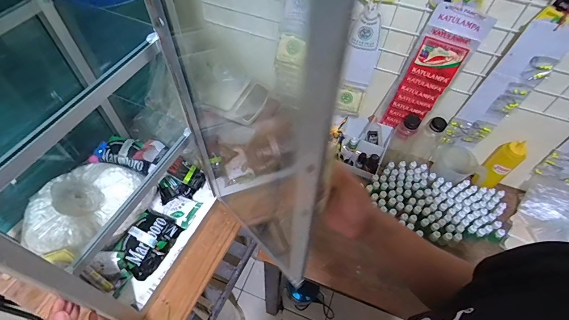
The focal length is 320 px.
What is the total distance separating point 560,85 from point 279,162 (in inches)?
24.38

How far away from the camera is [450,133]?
2.927 feet

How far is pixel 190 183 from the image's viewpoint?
0.720 meters

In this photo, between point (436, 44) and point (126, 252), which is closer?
point (126, 252)

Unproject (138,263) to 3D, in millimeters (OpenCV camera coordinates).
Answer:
(-289, 205, 638)

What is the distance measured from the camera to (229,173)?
79.8 cm

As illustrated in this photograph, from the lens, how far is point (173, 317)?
671 mm

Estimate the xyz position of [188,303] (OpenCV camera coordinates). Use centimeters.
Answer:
(-20.6, 30.6, 69.0)

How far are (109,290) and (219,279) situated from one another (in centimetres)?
55.2

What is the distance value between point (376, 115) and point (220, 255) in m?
0.577

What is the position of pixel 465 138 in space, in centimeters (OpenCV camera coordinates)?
(49.5, -5.9, 88.3)

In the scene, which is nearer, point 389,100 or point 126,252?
point 126,252

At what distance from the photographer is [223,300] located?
1.093m

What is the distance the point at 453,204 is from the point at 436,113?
0.832 ft

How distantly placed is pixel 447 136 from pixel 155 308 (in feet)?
2.789

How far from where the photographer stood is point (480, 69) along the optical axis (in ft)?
2.379

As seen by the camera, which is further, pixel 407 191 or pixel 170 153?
pixel 407 191

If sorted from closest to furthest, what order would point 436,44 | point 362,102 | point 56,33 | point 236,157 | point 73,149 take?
point 56,33
point 436,44
point 236,157
point 362,102
point 73,149

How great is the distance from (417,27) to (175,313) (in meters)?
0.812

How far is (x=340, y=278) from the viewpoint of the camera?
2.656ft

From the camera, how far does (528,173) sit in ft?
2.984

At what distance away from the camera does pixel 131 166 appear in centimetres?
71.8

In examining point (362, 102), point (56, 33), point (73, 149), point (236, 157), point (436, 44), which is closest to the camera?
point (56, 33)
